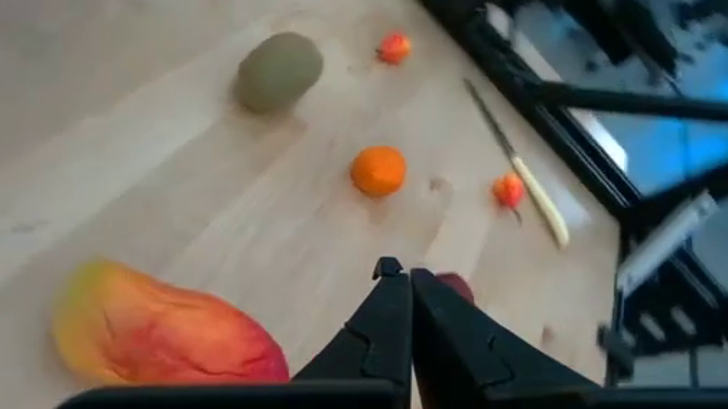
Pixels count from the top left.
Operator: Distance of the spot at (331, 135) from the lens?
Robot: 385 millimeters.
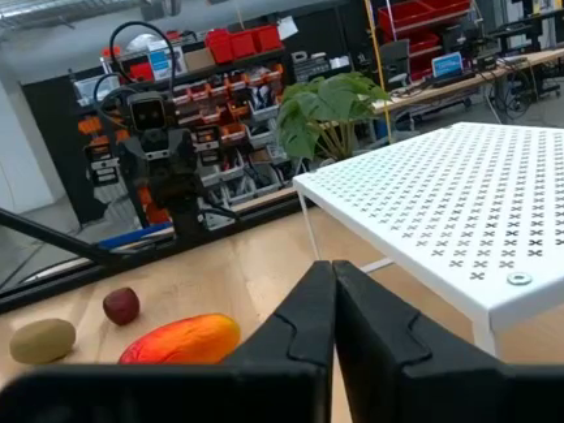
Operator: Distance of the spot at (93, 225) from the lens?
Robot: 4457 millimeters.
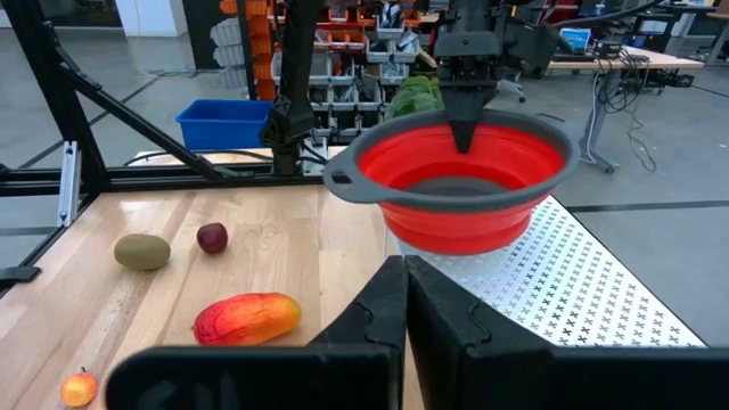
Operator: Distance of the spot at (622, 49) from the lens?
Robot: 2587 millimeters.
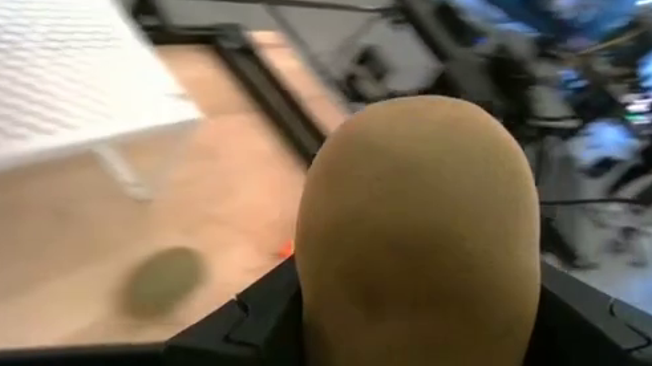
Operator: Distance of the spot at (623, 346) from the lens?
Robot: 55 millimeters.
